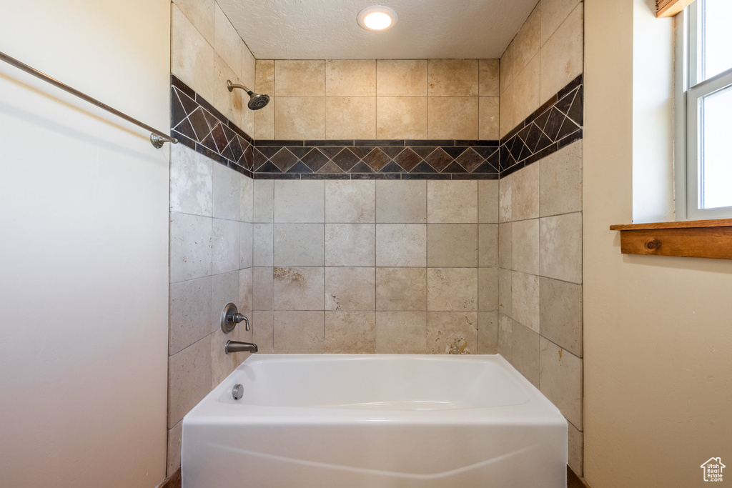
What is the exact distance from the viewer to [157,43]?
1.14 metres

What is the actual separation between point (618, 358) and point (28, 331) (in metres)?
1.69

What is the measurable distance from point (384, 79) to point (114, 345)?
1.95 m

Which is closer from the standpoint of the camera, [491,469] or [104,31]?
[104,31]

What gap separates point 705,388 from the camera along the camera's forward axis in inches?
30.3

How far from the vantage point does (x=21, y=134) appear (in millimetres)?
705

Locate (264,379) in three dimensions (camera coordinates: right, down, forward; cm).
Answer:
(-61, 82, 184)

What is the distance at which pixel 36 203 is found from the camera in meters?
0.74

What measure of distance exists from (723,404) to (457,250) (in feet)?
4.31

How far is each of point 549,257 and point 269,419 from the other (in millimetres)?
1412

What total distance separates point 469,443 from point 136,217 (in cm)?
151

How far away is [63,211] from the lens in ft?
2.65

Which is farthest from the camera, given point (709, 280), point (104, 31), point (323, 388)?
point (323, 388)

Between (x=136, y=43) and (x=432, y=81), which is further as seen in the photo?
(x=432, y=81)

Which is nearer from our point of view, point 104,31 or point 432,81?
point 104,31

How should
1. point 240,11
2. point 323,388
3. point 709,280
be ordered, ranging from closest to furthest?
point 709,280, point 240,11, point 323,388

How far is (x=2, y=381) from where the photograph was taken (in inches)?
26.5

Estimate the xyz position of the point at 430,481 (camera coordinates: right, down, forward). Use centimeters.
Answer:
(26, 95, 122)

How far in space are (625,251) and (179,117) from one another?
1.72m

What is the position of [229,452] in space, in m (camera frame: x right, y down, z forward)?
(-0.56, 0.86, 1.25)

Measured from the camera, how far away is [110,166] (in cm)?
94

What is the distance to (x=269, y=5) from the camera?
5.07ft

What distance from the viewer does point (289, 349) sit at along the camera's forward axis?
6.52ft
